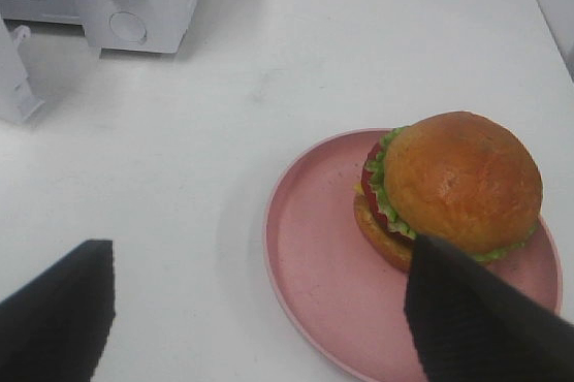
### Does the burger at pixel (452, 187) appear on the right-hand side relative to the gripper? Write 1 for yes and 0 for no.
1

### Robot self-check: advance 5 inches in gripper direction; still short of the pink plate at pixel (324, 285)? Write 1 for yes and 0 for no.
1

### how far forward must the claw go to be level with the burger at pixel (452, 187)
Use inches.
7

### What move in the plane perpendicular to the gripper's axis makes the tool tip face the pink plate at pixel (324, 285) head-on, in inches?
right: 2, then down: 6

